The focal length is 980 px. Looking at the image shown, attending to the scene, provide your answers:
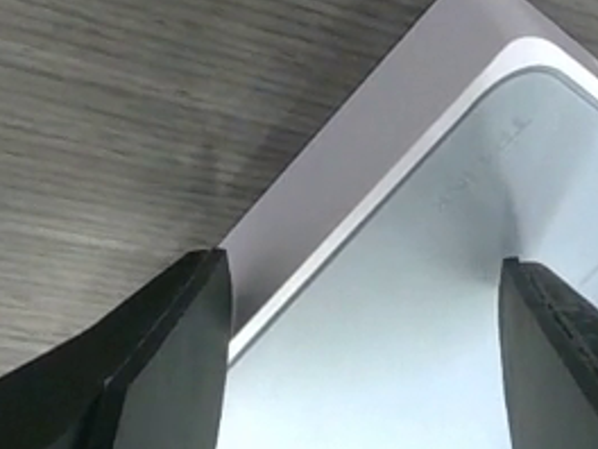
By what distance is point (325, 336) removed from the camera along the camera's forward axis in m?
0.151

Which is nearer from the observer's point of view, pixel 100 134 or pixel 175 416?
pixel 175 416

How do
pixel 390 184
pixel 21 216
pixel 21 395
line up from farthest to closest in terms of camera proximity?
pixel 21 216, pixel 390 184, pixel 21 395

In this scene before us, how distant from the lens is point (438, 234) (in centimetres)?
14.2

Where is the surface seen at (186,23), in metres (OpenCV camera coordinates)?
(-0.016, -0.029, 0.142)

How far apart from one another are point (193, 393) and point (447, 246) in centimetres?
4.4

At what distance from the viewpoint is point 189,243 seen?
0.546 feet

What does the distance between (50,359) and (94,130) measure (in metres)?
0.056

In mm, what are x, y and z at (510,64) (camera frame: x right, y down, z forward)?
(28, -21, 127)

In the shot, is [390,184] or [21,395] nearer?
[21,395]

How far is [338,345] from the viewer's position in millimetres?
153

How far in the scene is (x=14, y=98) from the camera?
0.144 m

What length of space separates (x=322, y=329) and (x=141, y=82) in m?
0.046

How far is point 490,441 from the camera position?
176 mm

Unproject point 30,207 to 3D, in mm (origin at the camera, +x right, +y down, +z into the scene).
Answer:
(-41, -3, 157)

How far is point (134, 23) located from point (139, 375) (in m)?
0.062

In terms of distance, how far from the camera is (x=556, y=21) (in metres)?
0.152

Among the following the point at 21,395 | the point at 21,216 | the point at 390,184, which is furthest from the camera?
the point at 21,216

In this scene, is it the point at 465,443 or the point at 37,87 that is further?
the point at 465,443

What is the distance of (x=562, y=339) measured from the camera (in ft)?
0.340

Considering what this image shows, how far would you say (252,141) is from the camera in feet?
0.513

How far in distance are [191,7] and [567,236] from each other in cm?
6.6
